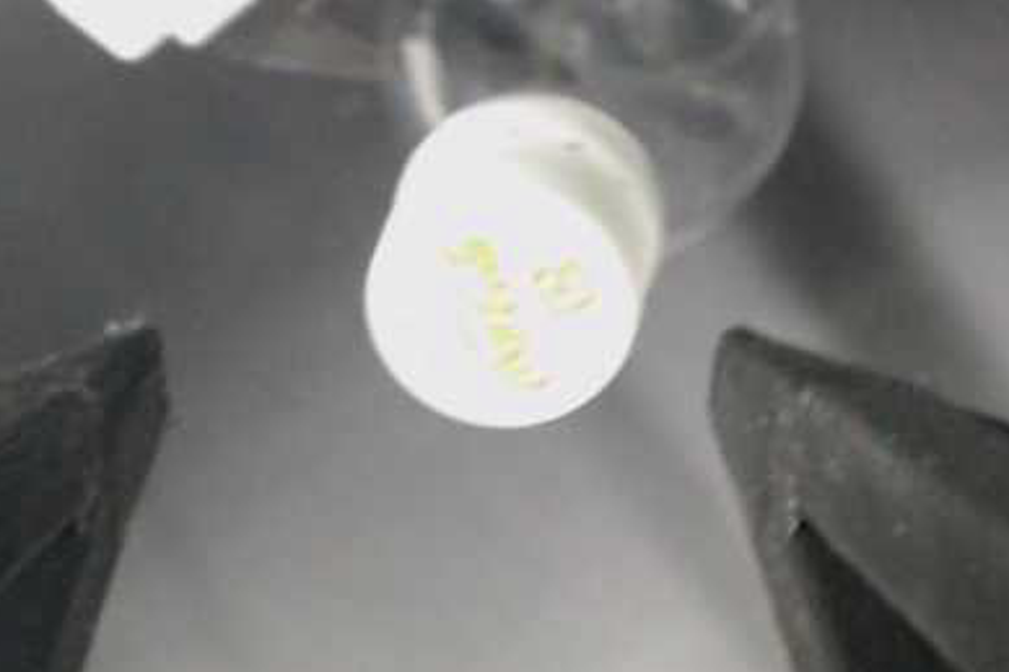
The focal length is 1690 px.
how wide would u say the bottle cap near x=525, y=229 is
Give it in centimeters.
3.1 centimeters
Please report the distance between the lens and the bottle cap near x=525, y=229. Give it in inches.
7.4 inches
